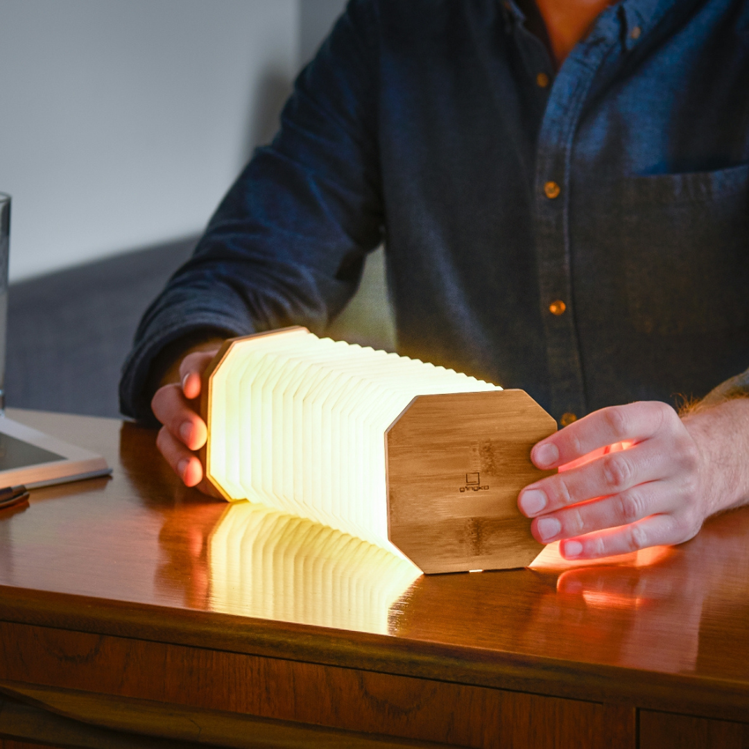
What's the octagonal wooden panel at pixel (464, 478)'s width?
107mm
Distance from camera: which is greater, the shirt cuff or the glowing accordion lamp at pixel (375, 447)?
the shirt cuff
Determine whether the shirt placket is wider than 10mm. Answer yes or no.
yes
